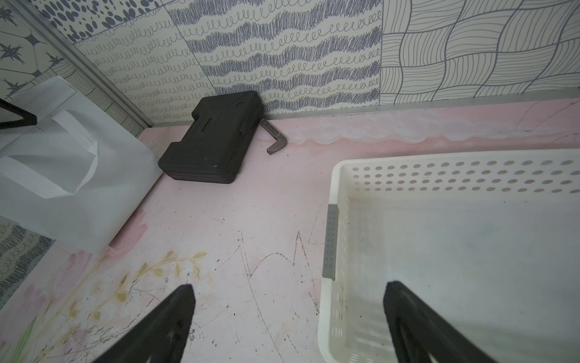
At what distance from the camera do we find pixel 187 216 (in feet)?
1.434

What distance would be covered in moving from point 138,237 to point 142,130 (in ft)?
1.598

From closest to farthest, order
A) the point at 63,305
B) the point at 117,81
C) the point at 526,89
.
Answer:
the point at 526,89 < the point at 63,305 < the point at 117,81

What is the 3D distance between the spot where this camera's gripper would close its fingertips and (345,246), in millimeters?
207

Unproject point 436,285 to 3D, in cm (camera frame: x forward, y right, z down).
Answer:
(24.4, 18.0, 12.1)

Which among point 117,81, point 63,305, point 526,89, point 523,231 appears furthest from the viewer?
point 117,81

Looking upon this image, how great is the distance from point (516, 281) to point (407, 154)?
0.650 feet

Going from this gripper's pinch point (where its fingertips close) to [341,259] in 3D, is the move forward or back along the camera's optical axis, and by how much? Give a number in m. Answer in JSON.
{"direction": "forward", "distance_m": 0.162}

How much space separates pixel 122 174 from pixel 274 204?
35.3 centimetres

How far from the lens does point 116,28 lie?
489 mm

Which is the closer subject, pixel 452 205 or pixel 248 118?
pixel 452 205

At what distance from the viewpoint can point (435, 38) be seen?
33.6 cm

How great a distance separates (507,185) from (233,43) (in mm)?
514

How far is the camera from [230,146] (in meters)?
0.426

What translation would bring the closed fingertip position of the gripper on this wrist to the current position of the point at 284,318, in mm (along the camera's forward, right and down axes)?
(182, -5, 129)

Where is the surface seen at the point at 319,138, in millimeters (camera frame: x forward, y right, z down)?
(438, 70, -78)

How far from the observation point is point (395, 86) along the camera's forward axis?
0.416 metres

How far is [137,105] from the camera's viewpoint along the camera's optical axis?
0.710 metres

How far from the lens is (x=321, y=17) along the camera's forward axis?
0.357m

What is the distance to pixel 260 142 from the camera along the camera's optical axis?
49.5 centimetres

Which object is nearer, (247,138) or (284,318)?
(284,318)

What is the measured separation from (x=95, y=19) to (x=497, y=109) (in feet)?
2.848

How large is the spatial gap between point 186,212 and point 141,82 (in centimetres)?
44.0

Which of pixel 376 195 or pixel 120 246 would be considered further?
pixel 120 246

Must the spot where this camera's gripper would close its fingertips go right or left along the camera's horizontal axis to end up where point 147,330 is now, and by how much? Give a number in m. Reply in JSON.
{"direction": "left", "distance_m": 0.046}

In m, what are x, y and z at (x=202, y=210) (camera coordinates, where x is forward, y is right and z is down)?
(0.431, -0.180, 0.067)

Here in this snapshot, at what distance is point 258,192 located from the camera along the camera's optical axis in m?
0.410
